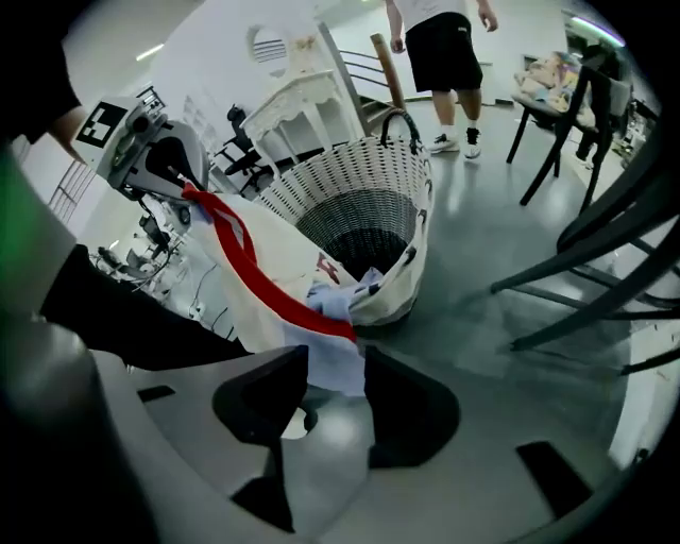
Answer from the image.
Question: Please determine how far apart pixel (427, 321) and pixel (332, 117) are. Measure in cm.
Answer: Approx. 160.0 cm

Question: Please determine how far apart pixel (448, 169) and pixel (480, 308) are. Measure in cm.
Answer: Approx. 81.0 cm

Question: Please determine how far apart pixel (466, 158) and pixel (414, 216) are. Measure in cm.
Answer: Approx. 94.4 cm

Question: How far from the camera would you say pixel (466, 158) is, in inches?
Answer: Approx. 29.3 in

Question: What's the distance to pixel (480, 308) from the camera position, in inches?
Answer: Approx. 15.0 in

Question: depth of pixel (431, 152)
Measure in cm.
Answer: Approx. 90.2 cm

